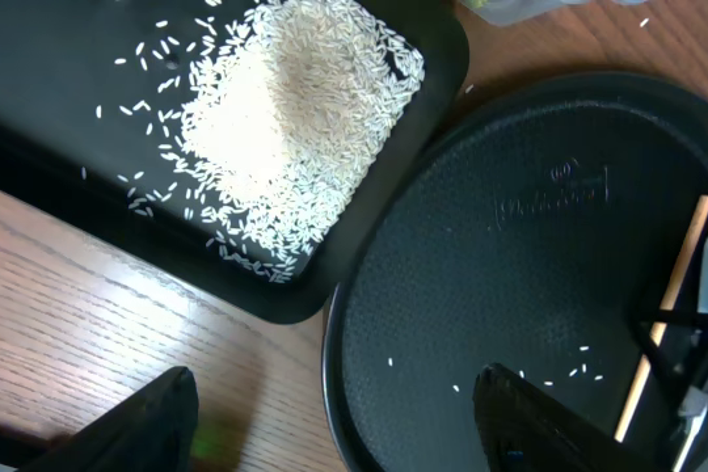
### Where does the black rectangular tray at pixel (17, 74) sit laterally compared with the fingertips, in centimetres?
Roughly 16.5 centimetres left.

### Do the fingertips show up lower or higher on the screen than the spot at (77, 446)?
The fingertips are higher in the picture.

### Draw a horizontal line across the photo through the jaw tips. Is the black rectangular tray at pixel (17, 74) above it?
Yes.

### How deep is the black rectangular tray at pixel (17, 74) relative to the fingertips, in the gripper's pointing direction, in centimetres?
Close to 16.1 centimetres.

